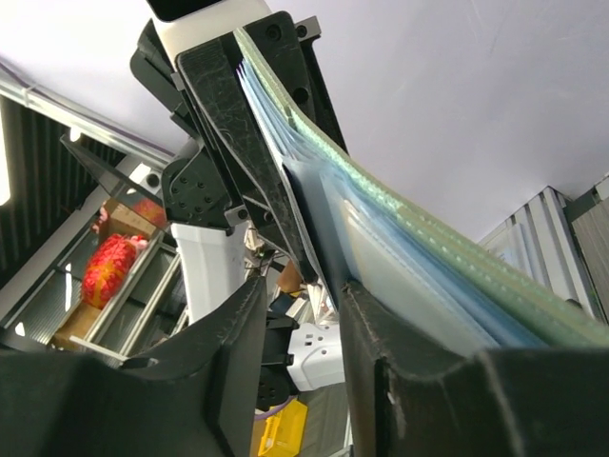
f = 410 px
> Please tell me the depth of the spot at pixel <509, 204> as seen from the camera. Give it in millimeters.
672 mm
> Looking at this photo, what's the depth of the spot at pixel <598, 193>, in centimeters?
56.7 cm
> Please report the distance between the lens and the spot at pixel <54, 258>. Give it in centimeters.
388.2 cm
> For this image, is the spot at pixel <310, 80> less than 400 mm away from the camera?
Yes
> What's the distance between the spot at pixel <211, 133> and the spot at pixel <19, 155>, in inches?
140.8 in
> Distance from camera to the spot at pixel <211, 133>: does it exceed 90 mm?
Yes
